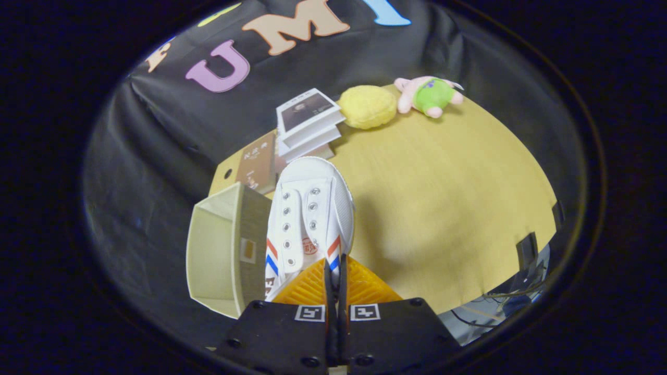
What distance is the yellow plush @ (368, 107) from the camera at?
(A) 0.230 metres
(B) 1.013 metres
(C) 0.378 metres
(D) 0.619 metres
=> C
ok so the pink-and-green plush toy @ (430, 97) and the brown book @ (258, 167), which one is further away from the camera in this shot
(A) the brown book
(B) the pink-and-green plush toy
=> A
Distance from camera: which is greater, the spot at (381, 315) or the beige storage box @ (222, 249)?
(A) the spot at (381, 315)
(B) the beige storage box @ (222, 249)
=> B
How long would a straight line from the pink-and-green plush toy @ (430, 97) to the beige storage box @ (222, 249) be?
(A) 0.105 metres
(B) 0.197 metres
(C) 0.372 metres
(D) 0.701 metres
=> D
Does the gap between the lens and the spot at (324, 125) exceed 1 metre?
(A) Yes
(B) No
=> B
How far away from the viewer does the spot at (304, 242) sit?
(A) 0.360 metres
(B) 0.087 metres
(C) 0.225 metres
(D) 0.140 metres
=> D
